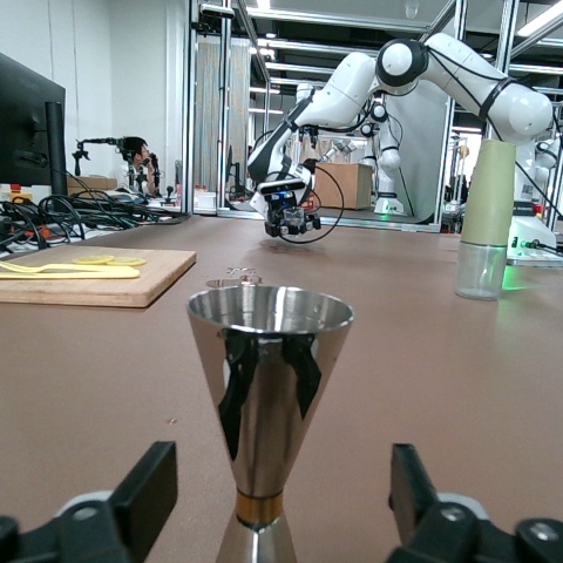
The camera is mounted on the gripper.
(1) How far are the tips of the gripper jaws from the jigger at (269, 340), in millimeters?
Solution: 76 millimeters away.
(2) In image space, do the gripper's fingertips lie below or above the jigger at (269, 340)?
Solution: The gripper's fingertips appear below the jigger at (269, 340) in the camera image.
